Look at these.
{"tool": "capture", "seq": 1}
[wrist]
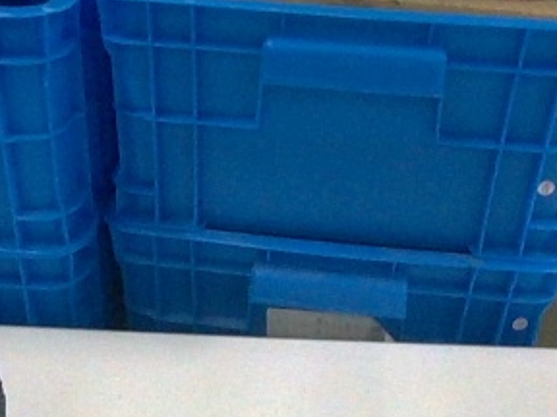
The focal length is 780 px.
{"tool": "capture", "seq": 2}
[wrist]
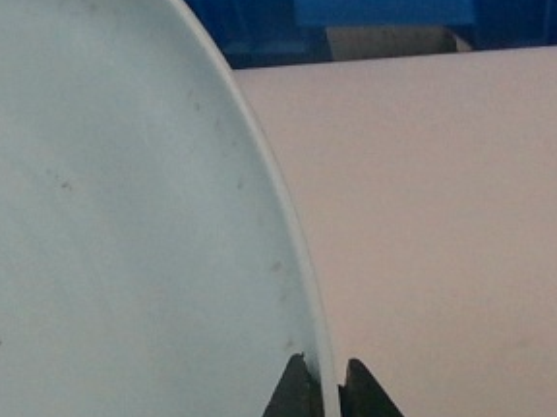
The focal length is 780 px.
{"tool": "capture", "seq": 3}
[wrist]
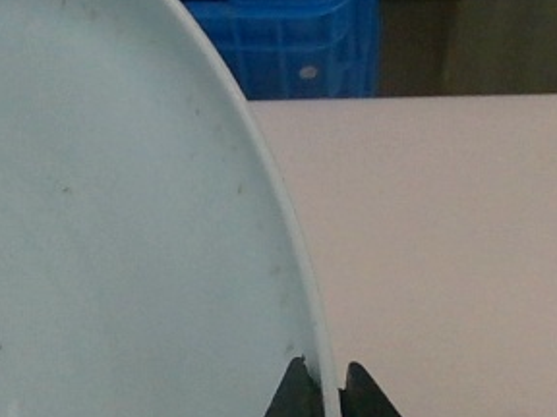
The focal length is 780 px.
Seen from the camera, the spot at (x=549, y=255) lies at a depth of 382 mm.
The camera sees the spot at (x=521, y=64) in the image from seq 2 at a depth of 427 mm.
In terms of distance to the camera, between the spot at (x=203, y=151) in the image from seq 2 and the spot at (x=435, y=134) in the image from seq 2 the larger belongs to the spot at (x=435, y=134) in the image from seq 2.
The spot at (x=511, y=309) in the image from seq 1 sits 521 mm from the camera.
